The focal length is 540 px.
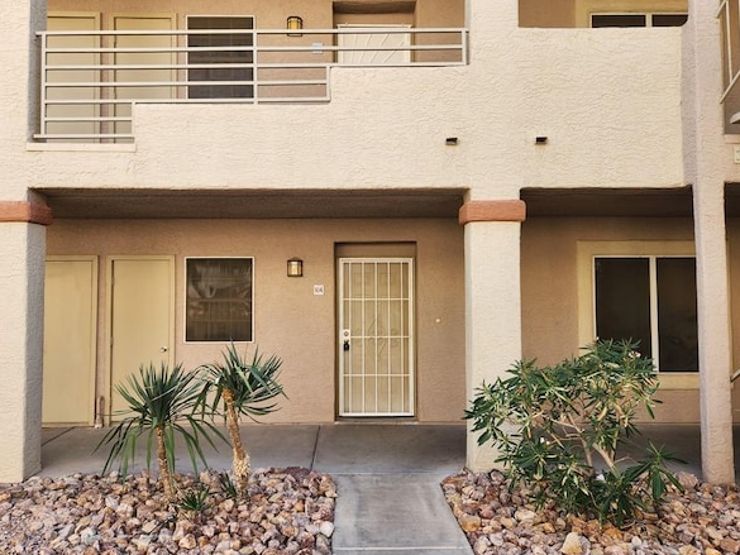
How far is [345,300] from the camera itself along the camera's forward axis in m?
8.07

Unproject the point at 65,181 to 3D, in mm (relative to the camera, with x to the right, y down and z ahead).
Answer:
(-3208, -1012, 5631)

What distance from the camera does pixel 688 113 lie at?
570 cm

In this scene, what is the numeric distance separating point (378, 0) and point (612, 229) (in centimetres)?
477

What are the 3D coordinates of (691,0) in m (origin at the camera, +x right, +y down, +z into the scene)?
(3.35, -2.89, 5.68)

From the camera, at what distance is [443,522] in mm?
4710

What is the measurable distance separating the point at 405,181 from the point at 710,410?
12.6 feet

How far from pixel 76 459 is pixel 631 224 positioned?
26.1ft

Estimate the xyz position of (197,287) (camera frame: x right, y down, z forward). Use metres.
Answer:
(-2.52, 0.15, 7.86)

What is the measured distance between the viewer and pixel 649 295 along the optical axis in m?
7.94

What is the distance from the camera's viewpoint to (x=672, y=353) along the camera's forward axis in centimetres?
790

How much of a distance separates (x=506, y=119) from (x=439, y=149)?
30.6 inches

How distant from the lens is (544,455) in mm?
4411

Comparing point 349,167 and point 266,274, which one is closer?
point 349,167

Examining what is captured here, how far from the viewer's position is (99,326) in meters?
7.72

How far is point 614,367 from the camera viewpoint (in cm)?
437

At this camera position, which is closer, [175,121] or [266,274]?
[175,121]

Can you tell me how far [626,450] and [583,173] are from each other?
11.4 ft

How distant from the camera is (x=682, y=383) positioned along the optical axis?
7.83 meters

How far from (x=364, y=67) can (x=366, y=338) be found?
3.92 metres
